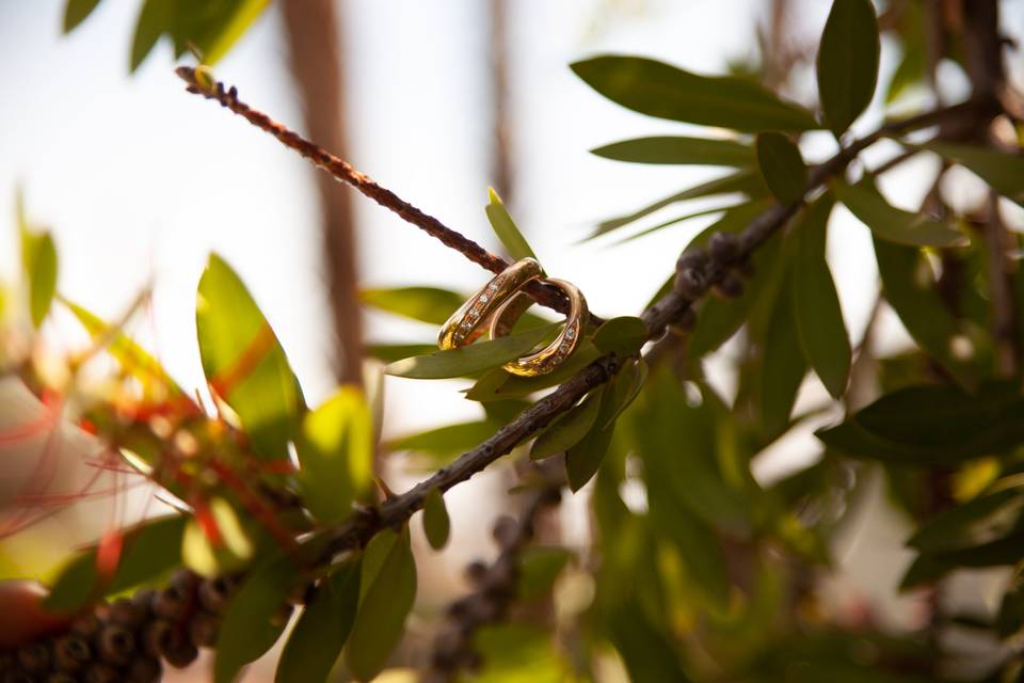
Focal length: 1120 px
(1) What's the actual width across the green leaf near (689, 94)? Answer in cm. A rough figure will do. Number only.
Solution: 1
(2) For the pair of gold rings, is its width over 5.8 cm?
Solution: no
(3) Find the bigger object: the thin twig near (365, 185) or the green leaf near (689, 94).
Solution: thin twig
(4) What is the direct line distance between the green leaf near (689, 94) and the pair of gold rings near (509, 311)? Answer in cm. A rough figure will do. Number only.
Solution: 8
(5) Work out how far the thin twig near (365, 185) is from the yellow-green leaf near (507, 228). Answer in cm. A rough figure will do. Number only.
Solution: 3
